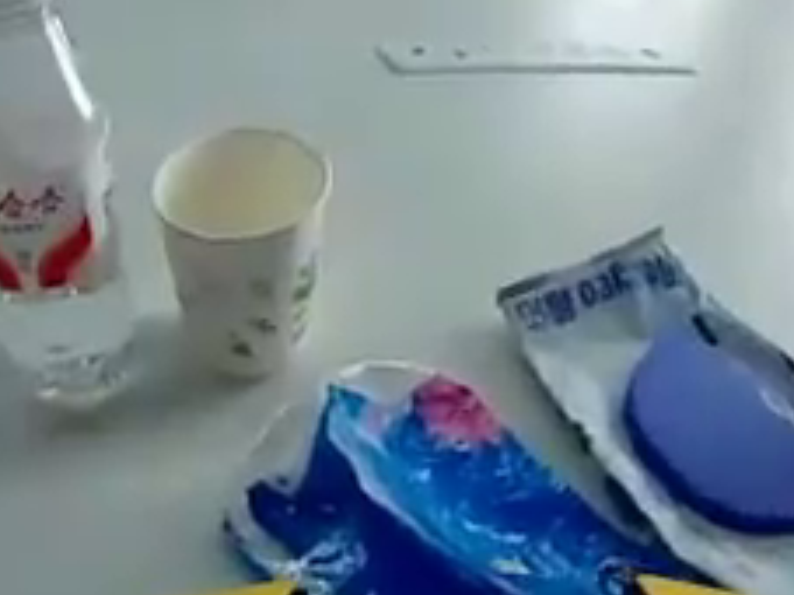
Suppose the paper cup moved straight down the image without any sideways drift. Would it end up in the right half of the frame? No.
If the image were flipped left-to-right, on which side of the blue packet at pixel (456, 568) would the paper cup be, left or right? Right.
